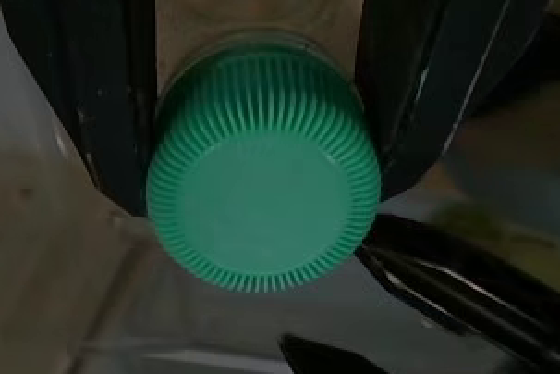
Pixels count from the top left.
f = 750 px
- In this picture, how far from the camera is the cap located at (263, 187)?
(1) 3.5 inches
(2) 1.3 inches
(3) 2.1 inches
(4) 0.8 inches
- 1
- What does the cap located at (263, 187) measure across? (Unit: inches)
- 1.1 inches.
